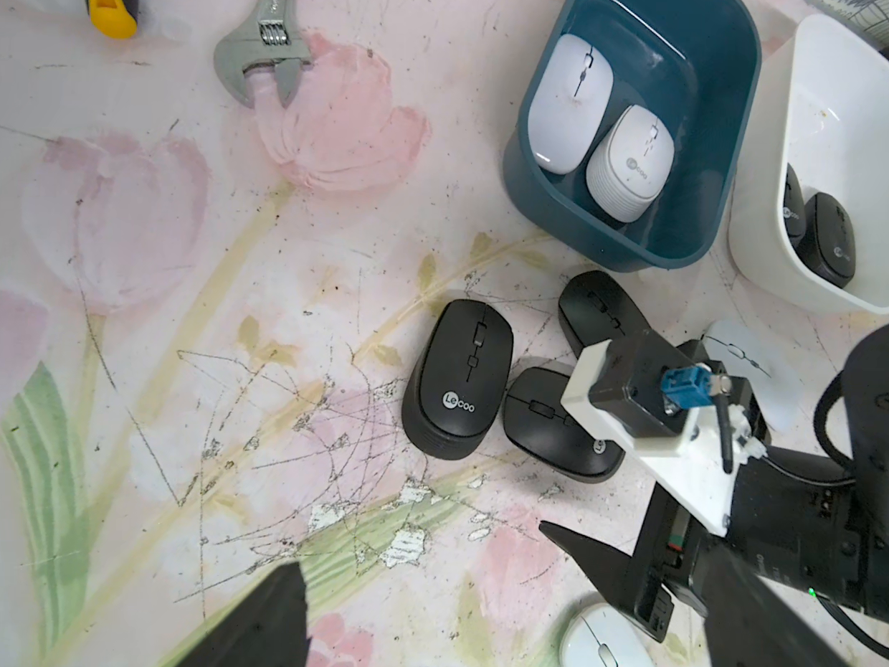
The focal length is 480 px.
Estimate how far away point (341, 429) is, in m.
0.30
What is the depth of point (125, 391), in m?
0.26
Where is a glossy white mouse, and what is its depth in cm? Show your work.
Position in the image: (630, 163)
Opposite edges: (601, 142), (662, 186)
Apparent size = sqrt((662 - 601)**2 + (186 - 142)**2) = 75 px
Actual size ~ 5.8 cm
Distance from the camera = focal length * actual size / apparent size = 480 * 5.8 / 75 = 37.1 cm
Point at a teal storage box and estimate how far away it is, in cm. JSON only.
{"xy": [649, 8], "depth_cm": 42.2}
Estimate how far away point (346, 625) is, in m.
0.28
